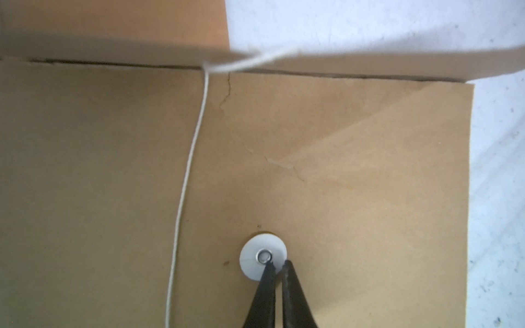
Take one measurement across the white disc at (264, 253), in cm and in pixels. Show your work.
True size ≈ 2.5 cm
Edges: (240, 266), (284, 244)
Size in the image = √((284 - 240)² + (266 - 244)²) = 49 px
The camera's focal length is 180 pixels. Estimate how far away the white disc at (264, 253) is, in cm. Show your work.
Distance = focal length × true size / size in the image = 180 × 2.5 / 49 = 9.2 cm
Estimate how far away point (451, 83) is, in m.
0.102
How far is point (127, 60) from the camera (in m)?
0.083
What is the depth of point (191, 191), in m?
0.090
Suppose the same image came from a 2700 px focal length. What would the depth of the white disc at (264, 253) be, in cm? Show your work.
Distance = focal length × true size / size in the image = 2700 × 2.5 / 49 = 137.8 cm
